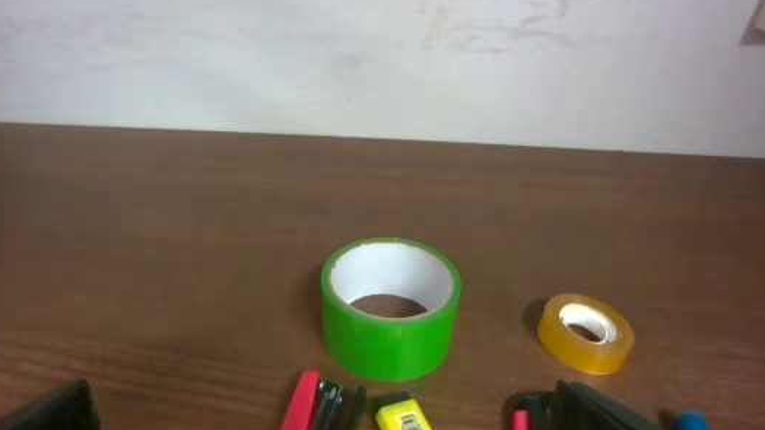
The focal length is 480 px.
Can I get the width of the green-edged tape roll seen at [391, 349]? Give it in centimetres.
8.0cm
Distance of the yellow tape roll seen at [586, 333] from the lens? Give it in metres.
0.320m
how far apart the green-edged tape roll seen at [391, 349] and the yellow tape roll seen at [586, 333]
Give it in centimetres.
14.4cm
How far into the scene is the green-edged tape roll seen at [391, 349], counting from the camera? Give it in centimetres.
27.9cm
